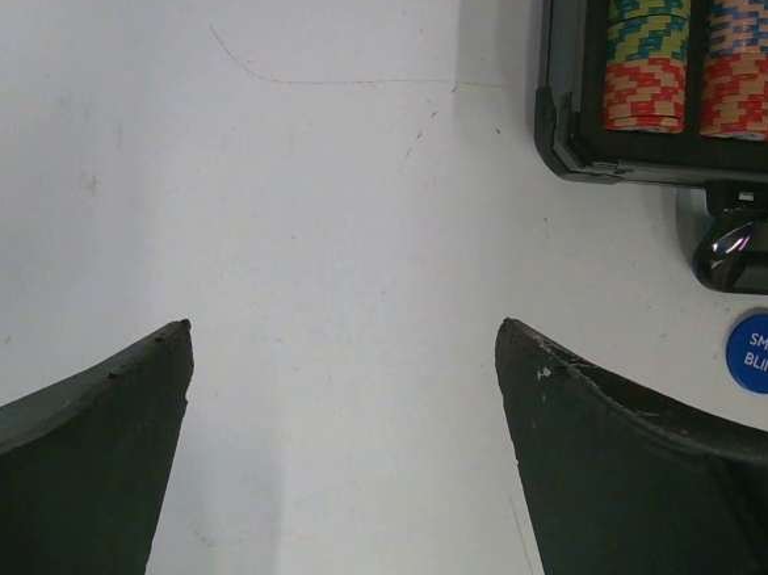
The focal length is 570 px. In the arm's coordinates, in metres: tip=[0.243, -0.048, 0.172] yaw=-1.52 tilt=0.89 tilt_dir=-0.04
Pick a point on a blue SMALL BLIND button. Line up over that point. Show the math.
Blue SMALL BLIND button: pixel (763, 344)
Spot straight below the gripper: (315, 300)
Offset right in the image ≈ 0.274 m
Offset up in the image ≈ -0.031 m
Image right, in the arm's axes = (cos(yaw), sin(yaw)) = (cos(-1.52), sin(-1.52)) = (0.051, -0.999)
Image up, in the arm's axes = (-sin(yaw), cos(yaw)) = (0.999, 0.051)
Move = offset right × image right + offset up × image up = 0.274 × (0.051, -0.999) + (-0.031) × (0.999, 0.051) = (-0.017, -0.275) m
Goal = tip + move = (0.243, -0.048) + (-0.017, -0.275) = (0.226, -0.323) m
Distance to move = √((-0.017)² + (-0.275)²) = 0.276 m
Lined up before the move (within 0.02 m)? 0.276 ≥ 0.02, so no
